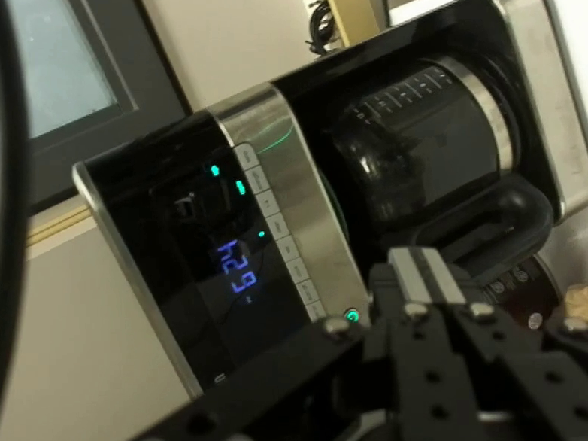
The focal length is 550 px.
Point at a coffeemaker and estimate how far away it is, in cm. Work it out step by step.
Position in the image: (409, 144)
Opposite edges: (132, 286), (573, 95)
Span in the image = sqrt((573 - 132)^2 + (286 - 95)^2) = 481 px
True span: about 33.7 cm
Distance from the camera = focal length * true span / span in the image = 550 * 33.7 / 481 = 38.5 cm
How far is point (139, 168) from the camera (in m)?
0.327
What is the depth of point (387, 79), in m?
0.410
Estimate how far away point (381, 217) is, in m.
0.406
